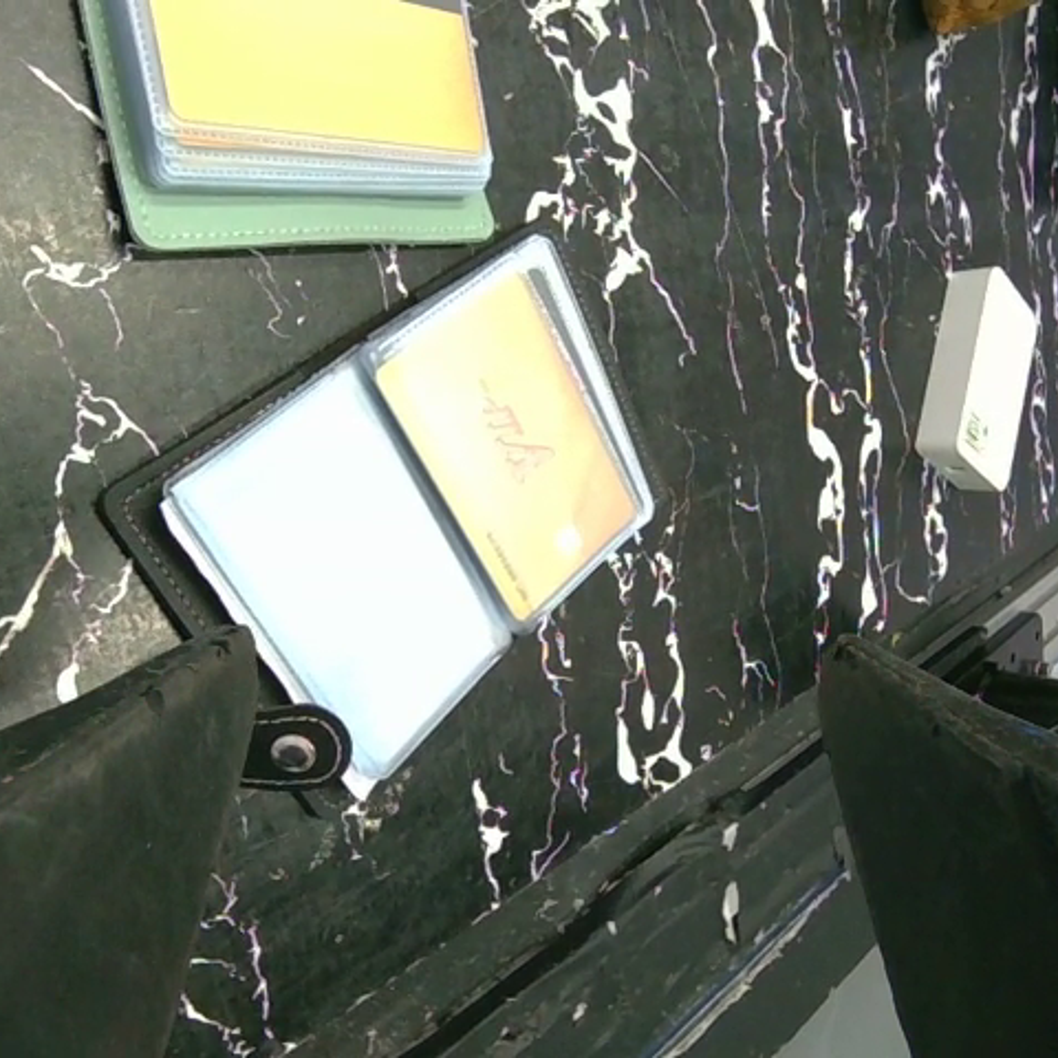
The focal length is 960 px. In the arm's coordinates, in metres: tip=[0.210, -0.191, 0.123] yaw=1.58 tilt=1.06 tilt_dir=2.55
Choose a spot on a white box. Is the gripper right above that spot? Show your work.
White box: at (966, 428)
Where the gripper would land: (235, 592)
Gap right in the image ≈ 0.379 m
Gap up in the image ≈ 0.050 m
Image right, in the arm's axes = (cos(yaw), sin(yaw)) = (cos(1.58), sin(1.58)) = (-0.009, 1.000)
Image up, in the arm's axes = (-sin(yaw), cos(yaw)) = (-1.000, -0.009)
Move = gap right × image right + gap up × image up = 0.379 × (-0.009, 1.000) + 0.050 × (-1.000, -0.009) = (-0.053, 0.379) m
Target = tip + move = (0.210, -0.191) + (-0.053, 0.379) = (0.157, 0.188) m
Length of the move = √((-0.053)² + 0.379²) = 0.383 m
Lined up (within 0.02 m)? 0.383 ≥ 0.02, so no
